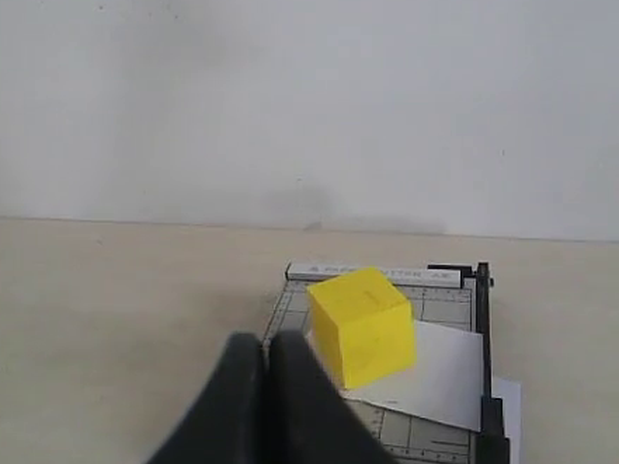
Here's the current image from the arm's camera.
What distance is the spot at (285,344) from the camera at?
11.2 centimetres or so.
Give the depth of the spot at (329,13) relative to the camera.
It's 70.5 centimetres away.
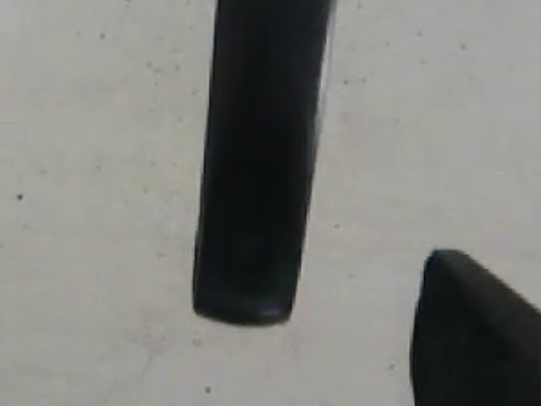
What distance is the spot at (433,154) from the camera at?
22.0 centimetres or so.
Give the depth of the spot at (141,8) relative to the camera.
It's 20.7 centimetres away.
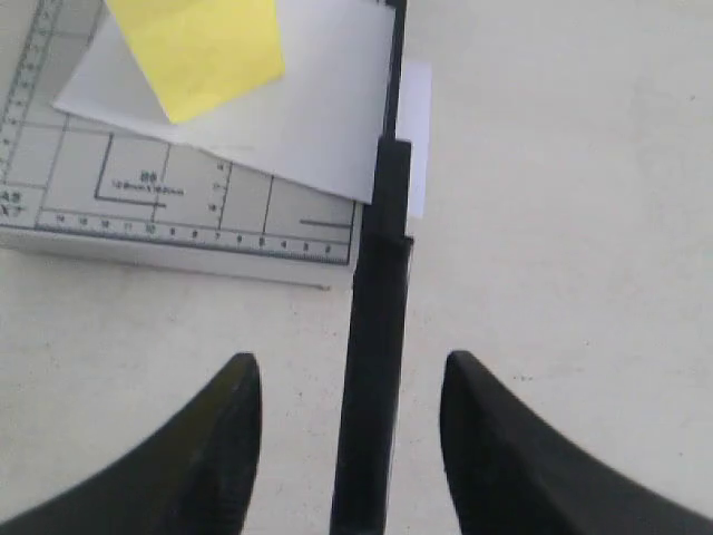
What distance is the spot at (359,119) from the camera at?
27.1 centimetres or so.
Give the depth of the spot at (575,17) relative to the camera.
It's 33.8 centimetres away.
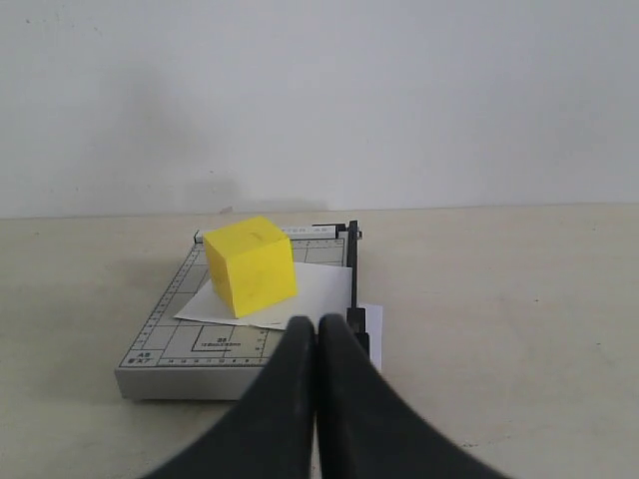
What distance is the spot at (295,402) from the camera at?
7.9 centimetres or so.
Give the depth of the spot at (149,211) relative to the camera.
It's 76.1 centimetres away.
